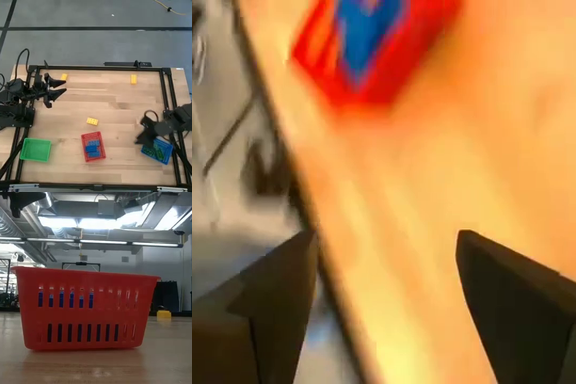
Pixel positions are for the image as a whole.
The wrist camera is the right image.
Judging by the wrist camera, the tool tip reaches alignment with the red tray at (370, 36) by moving up.
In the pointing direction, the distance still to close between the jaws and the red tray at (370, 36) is 0.226 m.
